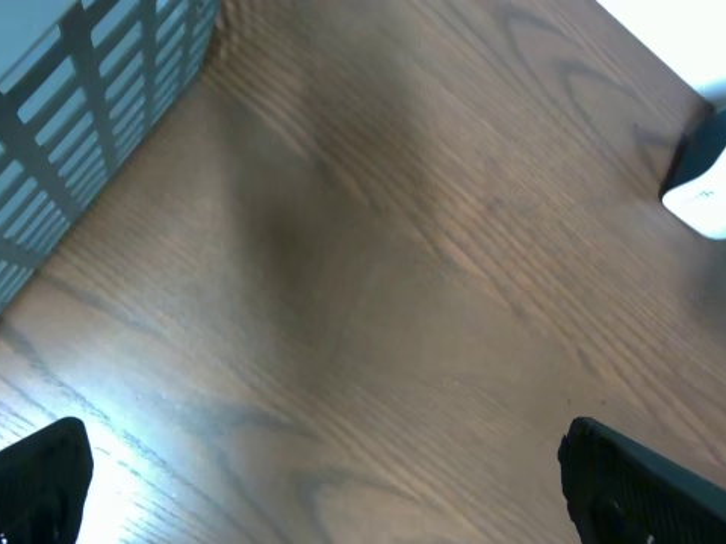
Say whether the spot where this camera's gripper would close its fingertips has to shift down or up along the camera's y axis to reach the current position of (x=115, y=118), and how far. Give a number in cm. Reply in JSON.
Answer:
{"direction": "up", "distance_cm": 11.7}

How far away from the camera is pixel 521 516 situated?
16.99 inches

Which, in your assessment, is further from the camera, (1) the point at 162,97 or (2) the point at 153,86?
(1) the point at 162,97

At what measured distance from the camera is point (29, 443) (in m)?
0.075

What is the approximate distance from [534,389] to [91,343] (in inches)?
14.54

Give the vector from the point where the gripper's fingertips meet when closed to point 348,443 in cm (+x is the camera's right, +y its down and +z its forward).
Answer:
(-0.3, 10.2, 29.3)

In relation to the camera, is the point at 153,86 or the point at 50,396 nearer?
the point at 153,86

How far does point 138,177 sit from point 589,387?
434mm

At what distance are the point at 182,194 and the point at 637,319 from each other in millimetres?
441

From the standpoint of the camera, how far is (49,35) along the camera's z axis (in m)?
0.138

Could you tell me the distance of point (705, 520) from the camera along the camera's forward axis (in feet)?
0.213

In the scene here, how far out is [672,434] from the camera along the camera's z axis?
1.633 ft

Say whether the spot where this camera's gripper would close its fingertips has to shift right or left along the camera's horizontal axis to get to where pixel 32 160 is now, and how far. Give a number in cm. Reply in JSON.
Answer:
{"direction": "left", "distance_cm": 12.7}

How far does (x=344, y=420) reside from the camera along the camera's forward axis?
1.277ft

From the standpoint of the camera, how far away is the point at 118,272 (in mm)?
345

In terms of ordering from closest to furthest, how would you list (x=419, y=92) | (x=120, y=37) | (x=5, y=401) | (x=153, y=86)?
(x=120, y=37)
(x=153, y=86)
(x=5, y=401)
(x=419, y=92)

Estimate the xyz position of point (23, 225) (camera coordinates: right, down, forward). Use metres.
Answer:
(-0.172, -0.023, 0.234)

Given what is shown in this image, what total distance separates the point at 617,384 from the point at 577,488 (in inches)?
17.44

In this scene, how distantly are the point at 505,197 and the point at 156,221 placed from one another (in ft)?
1.012

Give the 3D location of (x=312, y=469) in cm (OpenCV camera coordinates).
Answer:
(-4.0, 15.2, 37.6)

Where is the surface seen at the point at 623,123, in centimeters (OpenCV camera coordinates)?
(26.8, -15.4, 52.8)

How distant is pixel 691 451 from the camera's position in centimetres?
50.3

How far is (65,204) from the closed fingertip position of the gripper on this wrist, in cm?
25.9

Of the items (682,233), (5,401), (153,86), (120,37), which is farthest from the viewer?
(682,233)

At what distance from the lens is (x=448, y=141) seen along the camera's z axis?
17.88 inches

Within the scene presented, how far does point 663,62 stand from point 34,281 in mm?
647
